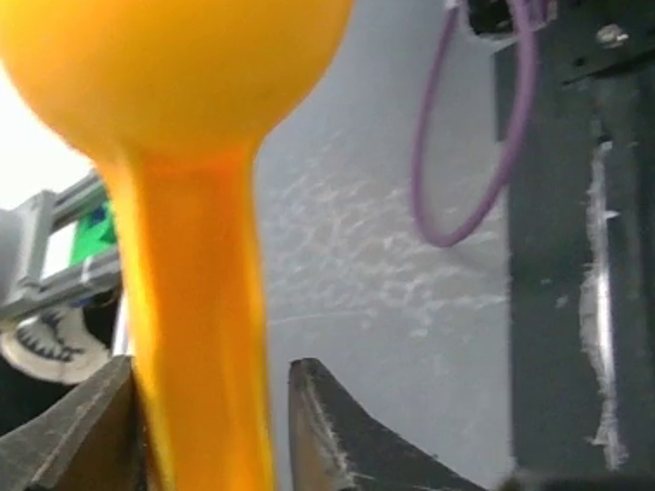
Estimate the true distance between pixel column 394, row 57 and pixel column 305, row 26. Measure in cm.

Around 47.6 centimeters.

What is the distance between the camera and pixel column 624, row 382 (cm)?

Around 37.0 centimeters.

Checking: how far is pixel column 121, row 173 from my camera right now (cm)?

Around 11.5 centimeters.

How far away from the viewer does pixel column 647, row 362 sit (cm)?

Around 36.6 centimeters.

Depth to pixel column 394, row 57, please. Measure in cm.

Around 57.0 centimeters.

